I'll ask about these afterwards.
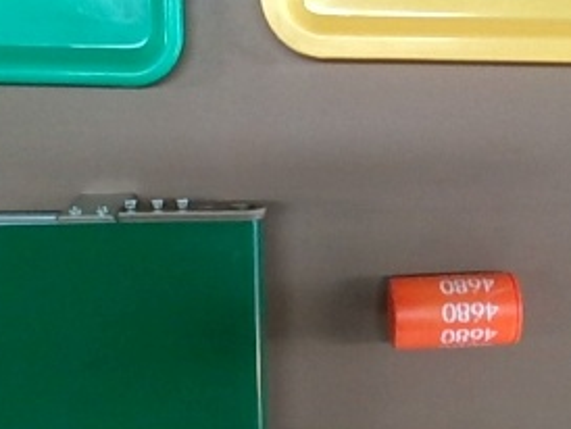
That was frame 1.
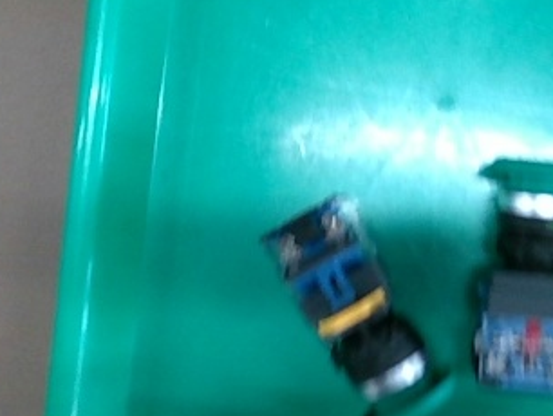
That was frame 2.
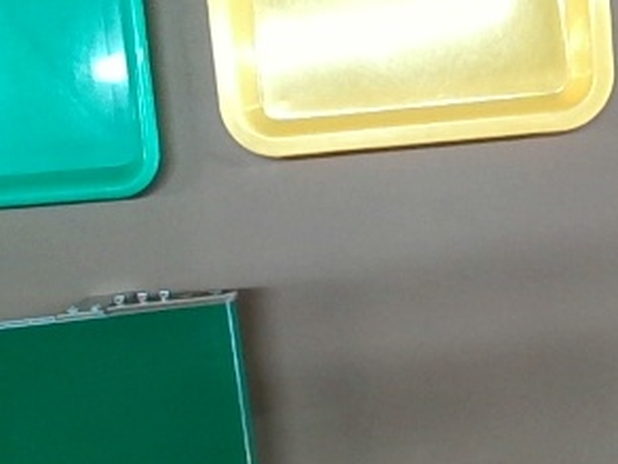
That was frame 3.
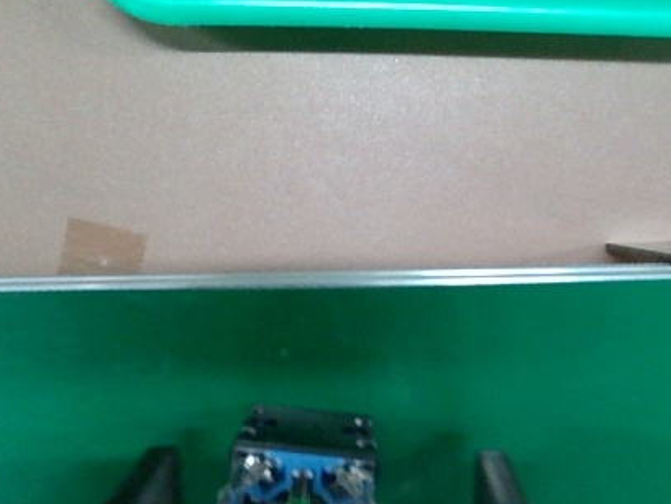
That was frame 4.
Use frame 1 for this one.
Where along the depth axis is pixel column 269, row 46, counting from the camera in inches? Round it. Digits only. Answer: 20
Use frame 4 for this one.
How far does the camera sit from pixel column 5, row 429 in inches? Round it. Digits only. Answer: 7
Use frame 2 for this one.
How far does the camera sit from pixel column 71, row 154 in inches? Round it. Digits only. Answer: 10
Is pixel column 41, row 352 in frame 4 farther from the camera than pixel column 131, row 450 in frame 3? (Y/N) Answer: N.
